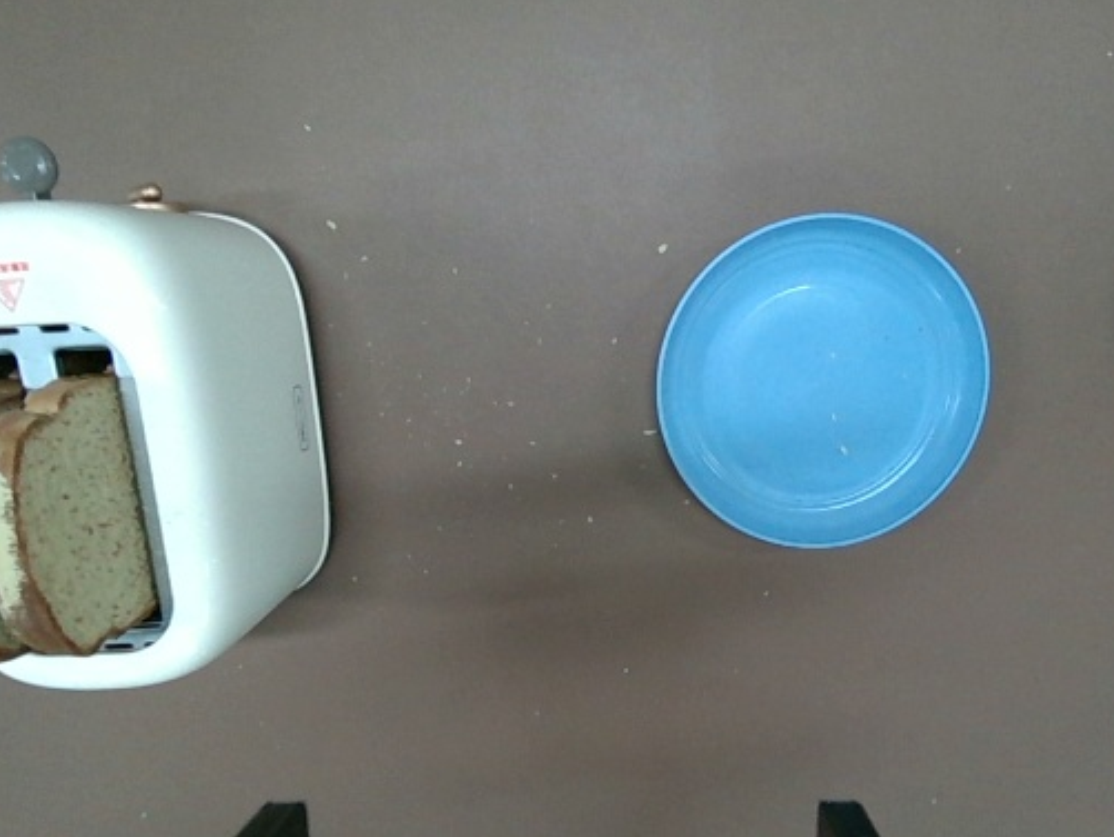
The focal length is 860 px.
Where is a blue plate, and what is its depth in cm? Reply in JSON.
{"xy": [824, 360], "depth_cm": 52.4}
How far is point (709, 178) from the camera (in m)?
0.50
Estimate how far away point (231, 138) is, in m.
0.49
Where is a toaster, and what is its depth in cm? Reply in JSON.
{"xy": [167, 296], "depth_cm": 36.7}
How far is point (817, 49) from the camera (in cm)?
48.6
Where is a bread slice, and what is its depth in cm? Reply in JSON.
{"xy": [61, 529], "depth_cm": 33.5}
